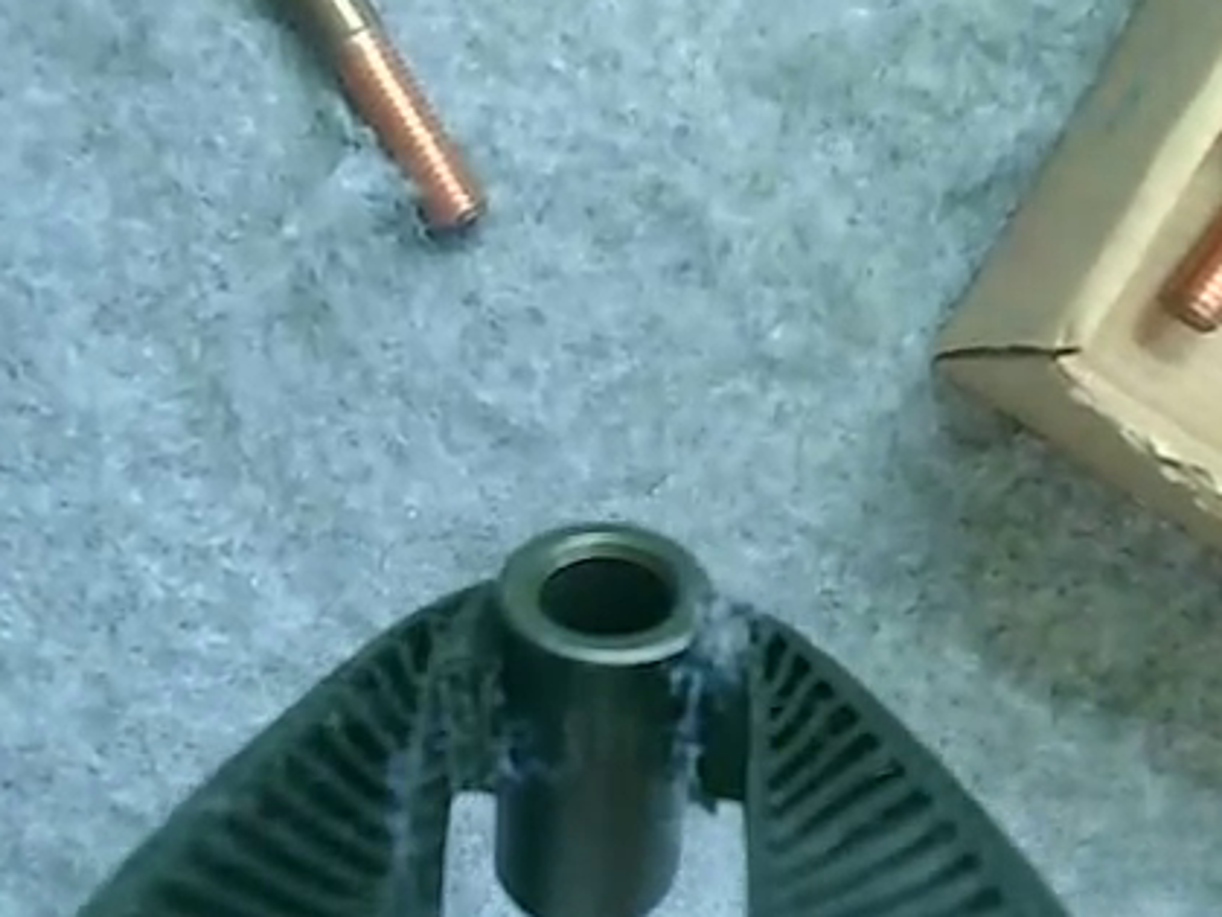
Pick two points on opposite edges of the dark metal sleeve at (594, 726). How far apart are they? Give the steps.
Physical size ~ 1.7 cm
Edges: (501, 726), (688, 726)
Apparent size = 688 - 501 = 187 px
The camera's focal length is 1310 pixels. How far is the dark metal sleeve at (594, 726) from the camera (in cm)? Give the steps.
Distance from the camera = focal length * physical size / apparent size = 1310 * 1.7 / 187 = 11.9 cm
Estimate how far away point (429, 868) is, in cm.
9.7
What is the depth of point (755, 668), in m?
0.116
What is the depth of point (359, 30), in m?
0.183
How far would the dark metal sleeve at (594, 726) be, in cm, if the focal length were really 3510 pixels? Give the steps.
Distance from the camera = focal length * physical size / apparent size = 3510 * 1.7 / 187 = 31.9 cm
